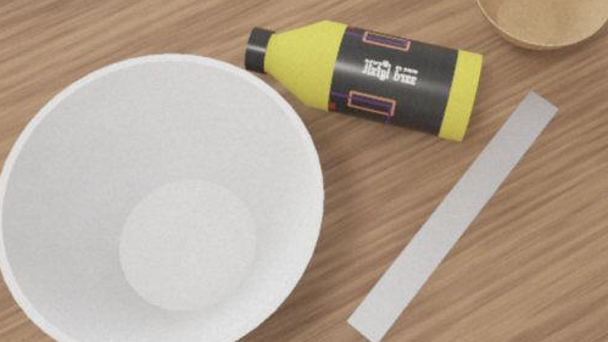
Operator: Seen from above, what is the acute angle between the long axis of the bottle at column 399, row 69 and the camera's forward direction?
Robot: 71 degrees
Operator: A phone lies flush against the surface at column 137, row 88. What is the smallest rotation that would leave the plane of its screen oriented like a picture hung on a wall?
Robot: 22 degrees
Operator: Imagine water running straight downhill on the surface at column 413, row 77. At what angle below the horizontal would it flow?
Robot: 18 degrees
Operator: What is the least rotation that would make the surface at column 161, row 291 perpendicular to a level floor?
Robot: 90 degrees
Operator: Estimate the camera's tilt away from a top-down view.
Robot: 21 degrees
